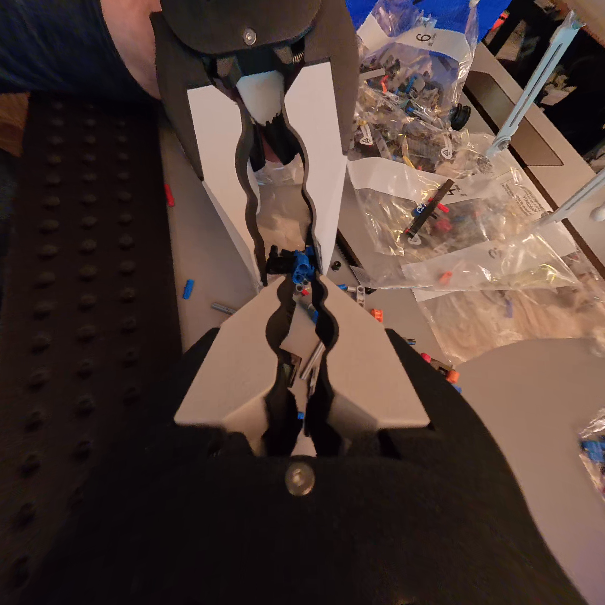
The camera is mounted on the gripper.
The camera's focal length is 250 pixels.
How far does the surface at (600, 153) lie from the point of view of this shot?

Its depth is about 58.9 in.

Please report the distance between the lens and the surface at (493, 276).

Looks like 10.4 in.

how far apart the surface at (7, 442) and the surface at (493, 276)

Close to 15.3 in.

